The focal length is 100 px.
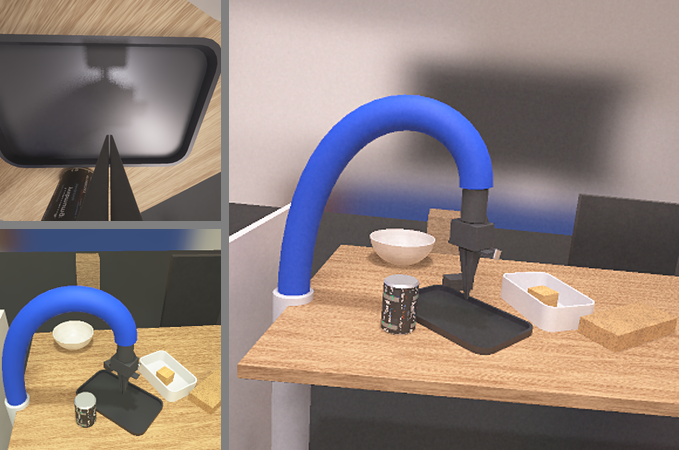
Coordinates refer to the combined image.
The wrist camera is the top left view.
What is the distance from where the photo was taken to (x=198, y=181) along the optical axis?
0.695 ft

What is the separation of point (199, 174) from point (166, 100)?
0.190 metres

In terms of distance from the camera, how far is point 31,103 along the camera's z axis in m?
0.141

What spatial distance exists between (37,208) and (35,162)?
0.165m

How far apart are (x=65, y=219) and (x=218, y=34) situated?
0.293 m

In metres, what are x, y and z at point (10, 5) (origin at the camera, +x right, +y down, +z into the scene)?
(-0.109, -0.114, 0.106)

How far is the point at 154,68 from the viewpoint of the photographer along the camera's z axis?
0.128m

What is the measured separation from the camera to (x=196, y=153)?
0.604 ft

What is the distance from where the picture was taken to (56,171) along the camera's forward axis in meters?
0.194

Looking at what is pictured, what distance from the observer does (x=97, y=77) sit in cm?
13.0

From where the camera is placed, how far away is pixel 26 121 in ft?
0.494

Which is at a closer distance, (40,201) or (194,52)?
(194,52)

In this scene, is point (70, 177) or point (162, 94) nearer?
point (162, 94)

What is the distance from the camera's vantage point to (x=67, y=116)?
14.9 cm

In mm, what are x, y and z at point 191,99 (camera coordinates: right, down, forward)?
(119, -17, 143)

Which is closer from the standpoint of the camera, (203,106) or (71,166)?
(203,106)

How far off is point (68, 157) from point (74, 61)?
0.160 m
